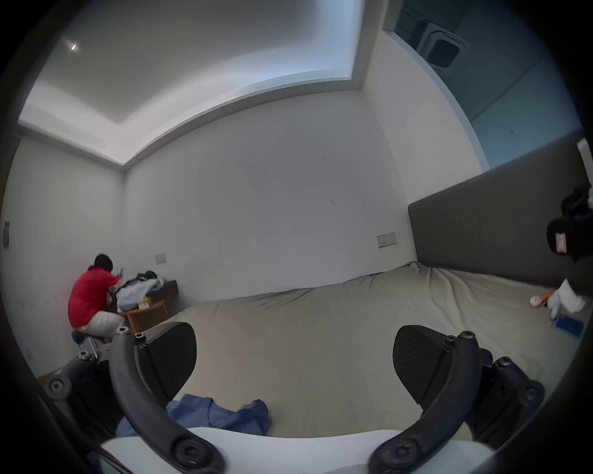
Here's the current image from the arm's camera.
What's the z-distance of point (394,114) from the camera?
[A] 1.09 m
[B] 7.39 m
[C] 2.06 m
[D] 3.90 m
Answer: [A]
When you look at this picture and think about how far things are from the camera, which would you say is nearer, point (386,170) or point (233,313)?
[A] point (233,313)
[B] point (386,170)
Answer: [A]
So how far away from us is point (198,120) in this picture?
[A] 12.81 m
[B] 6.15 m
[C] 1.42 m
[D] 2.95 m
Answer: [C]
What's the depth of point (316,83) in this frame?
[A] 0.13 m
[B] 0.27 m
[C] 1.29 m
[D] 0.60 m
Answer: [C]
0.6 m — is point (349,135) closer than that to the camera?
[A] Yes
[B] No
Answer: [B]
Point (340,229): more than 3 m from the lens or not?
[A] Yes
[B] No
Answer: [B]
